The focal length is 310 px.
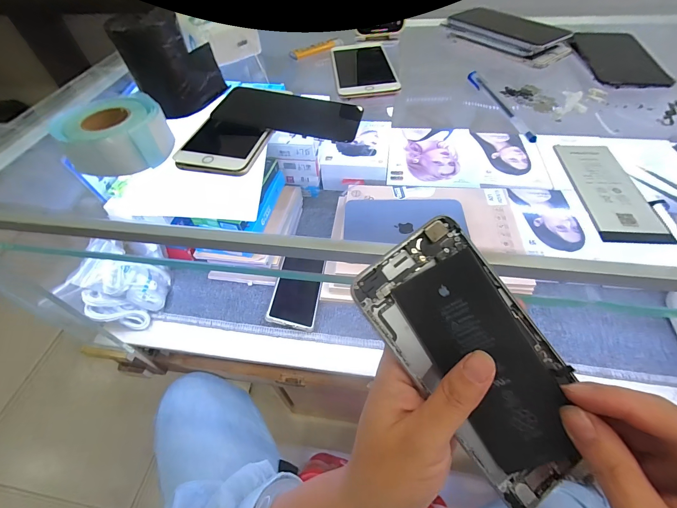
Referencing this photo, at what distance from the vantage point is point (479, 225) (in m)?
0.500

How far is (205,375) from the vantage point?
0.542m

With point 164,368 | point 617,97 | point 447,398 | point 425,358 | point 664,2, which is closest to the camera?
point 447,398

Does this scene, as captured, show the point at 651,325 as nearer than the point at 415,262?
No

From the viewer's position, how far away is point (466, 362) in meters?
0.158

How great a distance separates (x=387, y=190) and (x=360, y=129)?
0.213 metres

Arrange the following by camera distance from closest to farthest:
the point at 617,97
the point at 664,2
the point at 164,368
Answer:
1. the point at 617,97
2. the point at 164,368
3. the point at 664,2

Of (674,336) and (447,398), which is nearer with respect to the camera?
(447,398)

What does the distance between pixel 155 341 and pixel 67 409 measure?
1037mm

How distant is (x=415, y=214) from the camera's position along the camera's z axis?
1.691ft

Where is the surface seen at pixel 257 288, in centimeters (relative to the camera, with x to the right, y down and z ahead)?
(-14.1, 6.1, 54.7)

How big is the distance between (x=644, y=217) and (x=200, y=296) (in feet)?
1.868

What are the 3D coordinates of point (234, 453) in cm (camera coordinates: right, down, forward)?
(-14.8, 28.7, 45.2)

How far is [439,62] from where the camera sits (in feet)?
2.378

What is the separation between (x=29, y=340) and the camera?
1119mm

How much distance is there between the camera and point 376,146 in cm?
67.0

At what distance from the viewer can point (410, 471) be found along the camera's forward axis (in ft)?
0.496

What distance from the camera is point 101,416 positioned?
1203mm

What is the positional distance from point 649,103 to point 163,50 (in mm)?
512

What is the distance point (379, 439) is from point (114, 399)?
143.3 centimetres

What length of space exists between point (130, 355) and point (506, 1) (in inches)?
79.42

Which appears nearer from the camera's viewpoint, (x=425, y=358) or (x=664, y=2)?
(x=425, y=358)

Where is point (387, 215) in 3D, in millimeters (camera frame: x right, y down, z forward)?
(82, -65, 522)
